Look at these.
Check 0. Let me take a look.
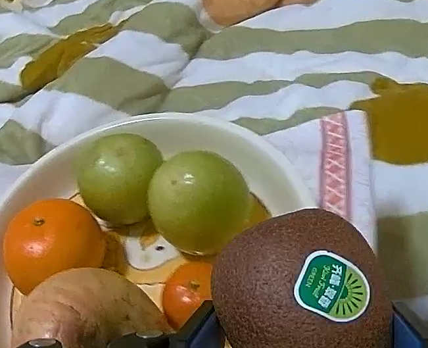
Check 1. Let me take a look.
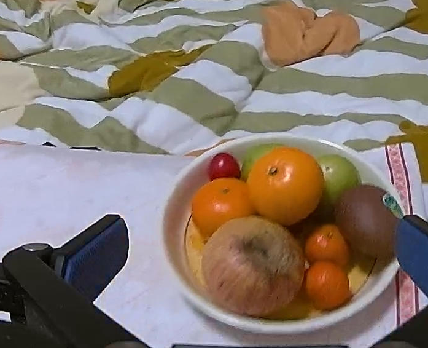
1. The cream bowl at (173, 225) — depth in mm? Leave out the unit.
387
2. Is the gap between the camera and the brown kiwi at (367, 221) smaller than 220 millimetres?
no
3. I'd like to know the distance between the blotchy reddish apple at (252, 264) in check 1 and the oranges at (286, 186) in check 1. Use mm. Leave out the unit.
68
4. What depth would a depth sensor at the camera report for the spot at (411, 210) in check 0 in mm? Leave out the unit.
393
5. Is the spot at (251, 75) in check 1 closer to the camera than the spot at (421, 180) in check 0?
no
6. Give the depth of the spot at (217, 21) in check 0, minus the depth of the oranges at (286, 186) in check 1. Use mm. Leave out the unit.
436
